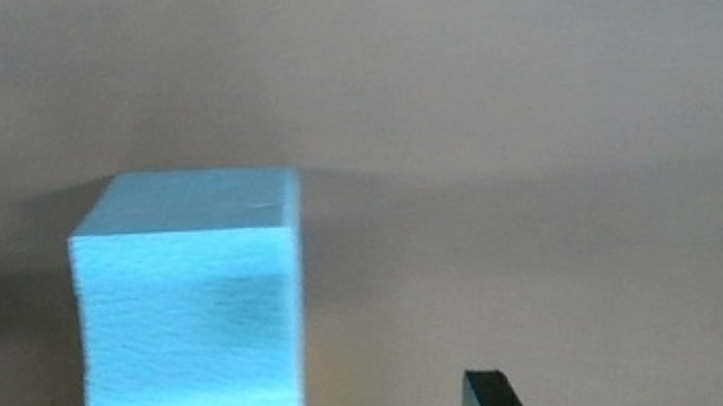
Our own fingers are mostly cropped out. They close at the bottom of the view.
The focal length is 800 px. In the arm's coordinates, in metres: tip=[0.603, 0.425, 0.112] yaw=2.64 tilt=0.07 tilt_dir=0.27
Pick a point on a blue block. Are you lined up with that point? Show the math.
Blue block: at (185, 257)
Going straight down, the gripper lands at: (247, 290)
Error right in the picture ≈ -0.016 m
Error up in the picture ≈ 0.009 m
Picture right, in the arm's axes = (cos(yaw), sin(yaw)) = (cos(2.64), sin(2.64)) = (-0.877, 0.481)
Picture up, in the arm's axes = (-sin(yaw), cos(yaw)) = (-0.481, -0.877)
Move = error right × picture right + error up × picture up = -0.016 × (-0.877, 0.481) + 0.009 × (-0.481, -0.877) = (0.010, -0.016) m
New position = tip + move = (0.603, 0.425) + (0.010, -0.016) = (0.613, 0.409) m
Distance to move = √(0.010² + (-0.016)²) = 0.019 m
Lined up (within 0.02 m)? 0.019 < 0.02, so yes
